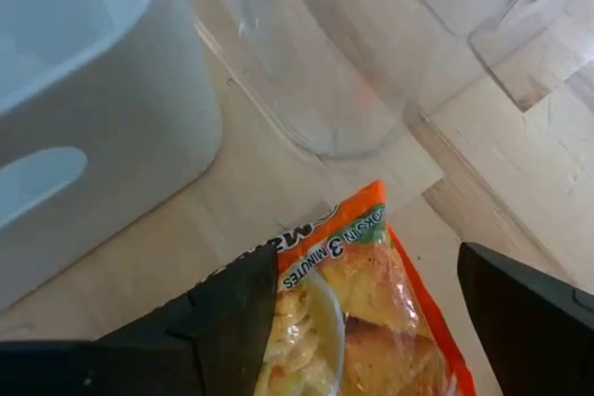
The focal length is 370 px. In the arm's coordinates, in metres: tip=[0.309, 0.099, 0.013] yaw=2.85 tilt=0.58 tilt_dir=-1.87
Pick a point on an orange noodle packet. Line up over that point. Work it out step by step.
Orange noodle packet: at (346, 304)
Spot straight below the gripper: (377, 266)
Error right in the image ≈ -0.009 m
Error up in the image ≈ -0.011 m
Image right, in the arm's axes = (cos(yaw), sin(yaw)) = (cos(2.85), sin(2.85)) = (-0.958, 0.287)
Image up, in the arm's axes = (-sin(yaw), cos(yaw)) = (-0.287, -0.958)
Move = error right * image right + error up * image up = -0.009 * (-0.958, 0.287) + (-0.011) * (-0.287, -0.958) = (0.012, 0.008) m
New position = tip + move = (0.309, 0.099) + (0.012, 0.008) = (0.321, 0.107) m
Length of the move = sqrt(0.012^2 + 0.008^2) = 0.014 m
Lined up before the move (within 0.02 m)? 0.014 < 0.02, so yes
